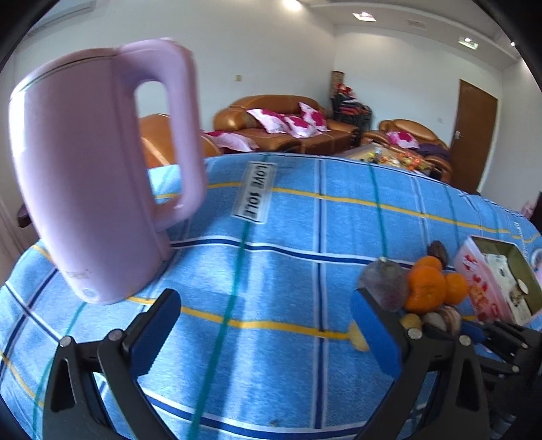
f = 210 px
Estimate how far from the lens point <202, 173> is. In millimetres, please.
Around 161 millimetres.
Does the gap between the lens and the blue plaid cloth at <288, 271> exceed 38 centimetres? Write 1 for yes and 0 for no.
0
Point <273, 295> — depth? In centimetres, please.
It's roughly 16.3 centimetres from the lens.
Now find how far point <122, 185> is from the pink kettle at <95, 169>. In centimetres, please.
Approximately 2.9 centimetres.
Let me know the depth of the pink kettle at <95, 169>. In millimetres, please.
Roughly 104 millimetres from the viewpoint.
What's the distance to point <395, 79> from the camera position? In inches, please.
I'd estimate 98.1 inches.
